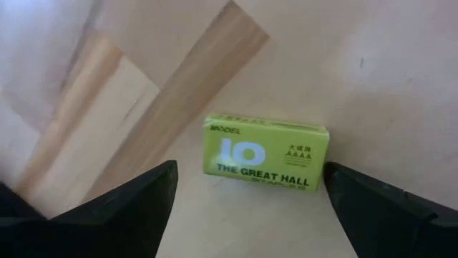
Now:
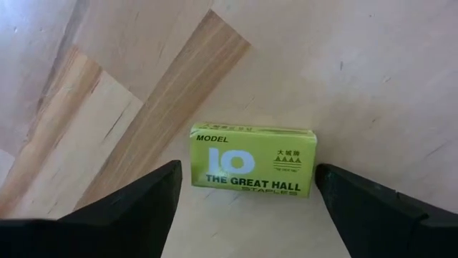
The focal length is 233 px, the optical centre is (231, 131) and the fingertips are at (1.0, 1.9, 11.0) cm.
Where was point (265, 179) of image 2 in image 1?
[275, 172]
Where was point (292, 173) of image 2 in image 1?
[302, 168]
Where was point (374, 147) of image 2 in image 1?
[386, 146]
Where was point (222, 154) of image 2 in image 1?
[235, 145]
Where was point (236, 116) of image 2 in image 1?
[251, 107]
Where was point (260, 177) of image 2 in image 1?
[269, 170]
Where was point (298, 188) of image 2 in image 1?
[307, 183]
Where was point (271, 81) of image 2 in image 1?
[288, 74]
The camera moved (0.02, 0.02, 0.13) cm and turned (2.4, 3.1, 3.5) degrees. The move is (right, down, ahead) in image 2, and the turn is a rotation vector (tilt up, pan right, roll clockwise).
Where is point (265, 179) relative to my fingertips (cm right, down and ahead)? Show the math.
In image 1: (275, 172)
Lens distortion: small
Corrected for the turn = (275, 172) rotated by (-2.4, -3.1, -3.5) degrees = (265, 179)
Disparity in x = 265 - 265 = 0 px, too small to triangulate
Estimated depth ≈ 9.4 cm
Right of the camera = (x - centre x) · depth / focal length = (265 - 231) · 9.4 / 233 = 1.4 cm
Down from the camera = (y - centre y) · depth / focal length = (179 - 131) · 9.4 / 233 = 1.9 cm
Offset = (right, down, depth) - fingertips = (1.4, 1.9, 9.4) - (1.0, 1.9, 11.0) = (0.4, 0.0, -1.6) cm
Is that point where the fingertips would close? yes
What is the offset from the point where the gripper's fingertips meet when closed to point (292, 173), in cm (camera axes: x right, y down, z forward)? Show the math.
In image 1: (302, 168)
Lens distortion: small
Corrected for the turn = (302, 168) rotated by (-2.4, -3.1, -3.5) degrees = (291, 173)
Disparity in x = 291 - 292 = -1 px, too small to triangulate
Estimated depth ≈ 9.2 cm
Right of the camera = (x - centre x) · depth / focal length = (292 - 231) · 9.2 / 233 = 2.4 cm
Down from the camera = (y - centre y) · depth / focal length = (173 - 131) · 9.2 / 233 = 1.7 cm
Offset = (right, down, depth) - fingertips = (2.4, 1.7, 9.2) - (1.0, 1.9, 11.0) = (1.4, -0.2, -1.8) cm
Is that point where the fingertips would close? yes
